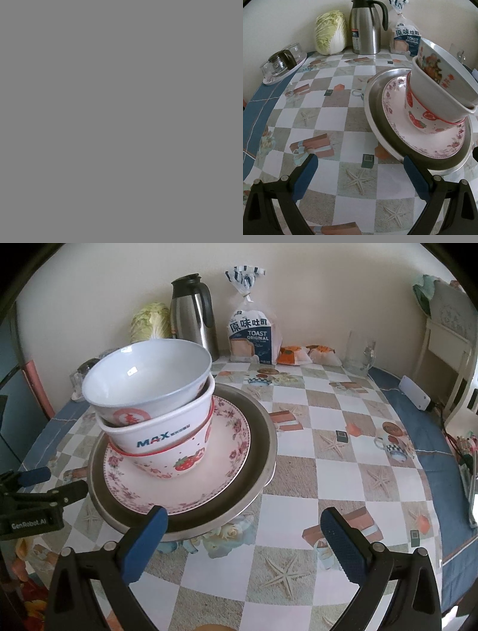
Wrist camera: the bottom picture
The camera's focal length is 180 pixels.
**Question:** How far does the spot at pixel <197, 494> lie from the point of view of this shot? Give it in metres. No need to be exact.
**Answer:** Approximately 0.18 m.

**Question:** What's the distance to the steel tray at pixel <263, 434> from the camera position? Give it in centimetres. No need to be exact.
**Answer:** Approximately 20 cm.

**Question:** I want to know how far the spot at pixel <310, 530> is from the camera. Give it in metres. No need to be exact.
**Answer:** Approximately 0.18 m.

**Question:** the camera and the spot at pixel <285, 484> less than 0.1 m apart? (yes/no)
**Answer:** No.

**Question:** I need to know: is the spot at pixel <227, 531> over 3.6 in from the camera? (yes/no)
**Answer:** Yes.

